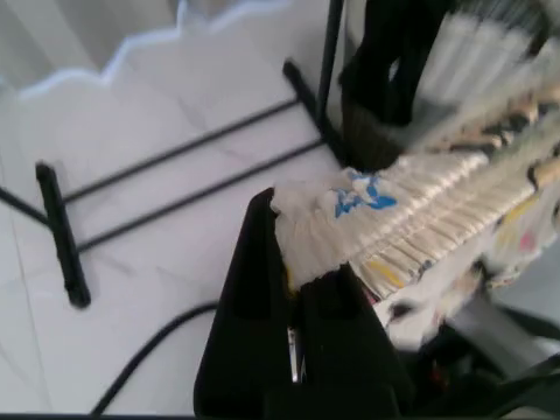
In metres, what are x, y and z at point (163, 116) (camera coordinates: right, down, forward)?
(-0.326, -0.264, 1.035)

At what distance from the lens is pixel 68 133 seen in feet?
3.307

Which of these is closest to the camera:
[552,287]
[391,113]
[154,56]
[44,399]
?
[391,113]

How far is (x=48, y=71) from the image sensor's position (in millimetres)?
1060

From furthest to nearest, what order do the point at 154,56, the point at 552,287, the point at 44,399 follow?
the point at 154,56 > the point at 552,287 > the point at 44,399

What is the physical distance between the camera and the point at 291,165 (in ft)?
3.200

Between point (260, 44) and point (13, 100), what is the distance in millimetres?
756

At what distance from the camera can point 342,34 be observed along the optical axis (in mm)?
794

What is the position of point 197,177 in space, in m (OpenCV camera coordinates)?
(-0.212, -0.082, 0.958)

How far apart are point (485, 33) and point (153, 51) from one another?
923 millimetres

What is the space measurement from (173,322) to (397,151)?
1.993 feet

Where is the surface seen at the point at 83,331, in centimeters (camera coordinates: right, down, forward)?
(-43.7, 27.2, 80.0)

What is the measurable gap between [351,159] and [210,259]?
0.427 m

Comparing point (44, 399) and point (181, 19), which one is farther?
point (181, 19)

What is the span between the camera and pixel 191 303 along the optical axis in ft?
2.729

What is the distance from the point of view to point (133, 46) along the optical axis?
1128mm

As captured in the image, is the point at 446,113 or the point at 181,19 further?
the point at 181,19

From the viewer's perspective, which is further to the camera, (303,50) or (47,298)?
(303,50)

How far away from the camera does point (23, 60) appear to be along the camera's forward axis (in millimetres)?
996

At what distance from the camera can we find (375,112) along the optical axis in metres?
0.646

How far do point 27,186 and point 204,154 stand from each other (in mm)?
481

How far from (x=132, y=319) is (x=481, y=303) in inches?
26.76

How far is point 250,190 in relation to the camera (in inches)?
37.22
